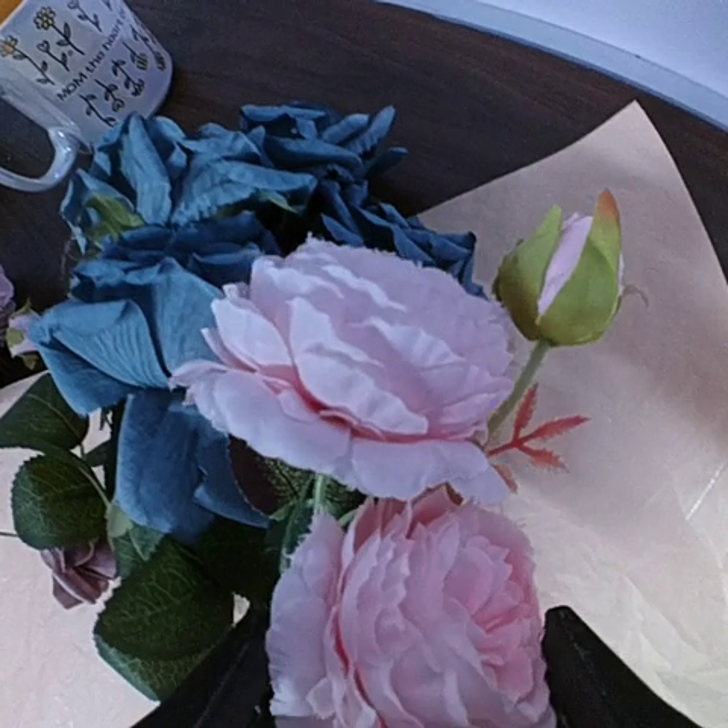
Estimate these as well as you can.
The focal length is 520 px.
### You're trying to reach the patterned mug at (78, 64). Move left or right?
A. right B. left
B. left

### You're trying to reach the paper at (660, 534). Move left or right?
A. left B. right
B. right

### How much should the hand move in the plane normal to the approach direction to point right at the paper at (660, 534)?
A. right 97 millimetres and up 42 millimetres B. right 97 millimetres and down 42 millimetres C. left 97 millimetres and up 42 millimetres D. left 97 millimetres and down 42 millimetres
B. right 97 millimetres and down 42 millimetres

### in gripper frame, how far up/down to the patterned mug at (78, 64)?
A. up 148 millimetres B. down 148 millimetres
A. up 148 millimetres

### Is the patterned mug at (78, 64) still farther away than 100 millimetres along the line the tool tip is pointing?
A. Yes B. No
A. Yes

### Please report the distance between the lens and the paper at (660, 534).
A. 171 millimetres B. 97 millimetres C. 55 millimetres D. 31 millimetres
A. 171 millimetres

